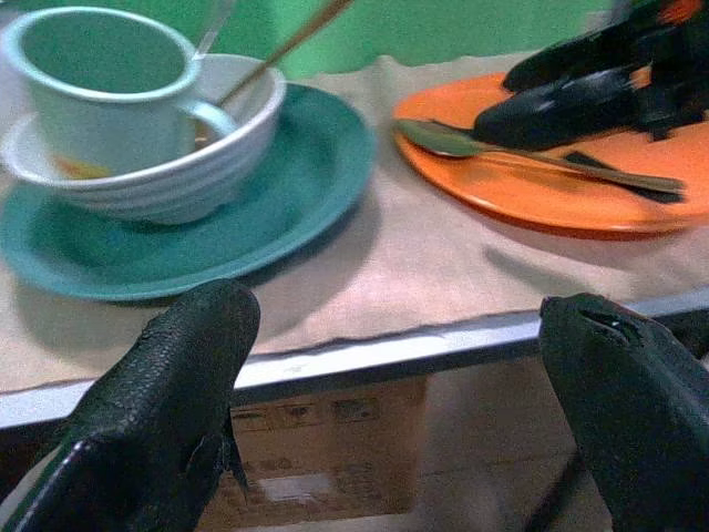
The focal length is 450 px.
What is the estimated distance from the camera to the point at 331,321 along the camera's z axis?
229 mm

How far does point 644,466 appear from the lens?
66mm

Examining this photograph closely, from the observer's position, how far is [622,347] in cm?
7.2

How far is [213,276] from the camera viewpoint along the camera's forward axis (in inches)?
8.60

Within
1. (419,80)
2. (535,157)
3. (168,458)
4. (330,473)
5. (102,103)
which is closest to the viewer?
(168,458)

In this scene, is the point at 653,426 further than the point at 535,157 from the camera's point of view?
No

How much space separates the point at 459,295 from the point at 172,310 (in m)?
0.183

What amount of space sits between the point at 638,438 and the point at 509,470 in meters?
0.874

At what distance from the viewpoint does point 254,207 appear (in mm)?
286

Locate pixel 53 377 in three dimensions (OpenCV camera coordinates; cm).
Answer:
(-14.4, 5.3, 21.1)

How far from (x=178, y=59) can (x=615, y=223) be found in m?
0.260

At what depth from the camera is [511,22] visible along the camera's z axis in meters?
0.440

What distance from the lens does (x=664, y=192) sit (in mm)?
268

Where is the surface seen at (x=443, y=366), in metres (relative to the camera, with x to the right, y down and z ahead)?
(0.043, 0.051, 0.226)

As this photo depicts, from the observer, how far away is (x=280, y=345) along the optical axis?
0.221 metres

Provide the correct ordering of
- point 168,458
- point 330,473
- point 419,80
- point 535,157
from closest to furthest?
point 168,458 → point 535,157 → point 419,80 → point 330,473

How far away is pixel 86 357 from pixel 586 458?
8.72 inches

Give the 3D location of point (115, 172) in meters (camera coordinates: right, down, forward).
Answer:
(-0.122, -0.046, 0.225)

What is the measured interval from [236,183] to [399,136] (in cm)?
12.2

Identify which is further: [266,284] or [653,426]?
[266,284]

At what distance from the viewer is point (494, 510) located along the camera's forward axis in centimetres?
79.9

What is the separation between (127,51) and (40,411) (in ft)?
0.627

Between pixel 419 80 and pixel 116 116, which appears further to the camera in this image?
pixel 419 80
